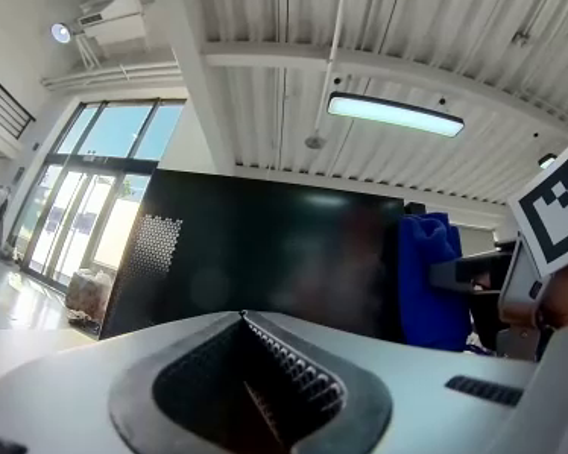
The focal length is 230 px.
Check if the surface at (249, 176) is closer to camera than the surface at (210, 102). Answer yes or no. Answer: No.
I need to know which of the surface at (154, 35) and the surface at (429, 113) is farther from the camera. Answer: surface at (154, 35)
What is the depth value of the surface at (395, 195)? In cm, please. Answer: 349
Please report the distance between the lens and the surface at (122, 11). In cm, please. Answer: 259
